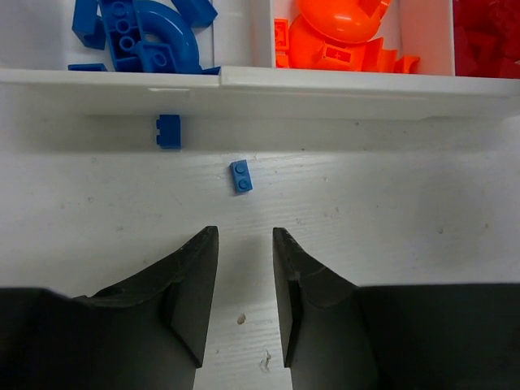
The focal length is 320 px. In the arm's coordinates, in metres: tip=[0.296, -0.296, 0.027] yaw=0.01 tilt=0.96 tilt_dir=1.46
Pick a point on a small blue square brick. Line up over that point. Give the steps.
Small blue square brick: pixel (240, 176)
Going straight down, the gripper lands at: (245, 232)
Error right in the picture ≈ -0.004 m
Error up in the picture ≈ 0.028 m
Picture right, in the arm's axes = (cos(yaw), sin(yaw)) = (cos(0.01), sin(0.01)) = (1.000, 0.010)
Picture up, in the arm's axes = (-sin(yaw), cos(yaw)) = (-0.010, 1.000)
Move = error right * picture right + error up * picture up = -0.004 * (1.000, 0.010) + 0.028 * (-0.010, 1.000) = (-0.004, 0.028) m
Goal = tip + move = (0.296, -0.296) + (-0.004, 0.028) = (0.292, -0.268) m
Length of the move = sqrt((-0.004)^2 + 0.028^2) = 0.028 m
Lined up to begin with (within 0.02 m)? 0.028 >= 0.02, so no
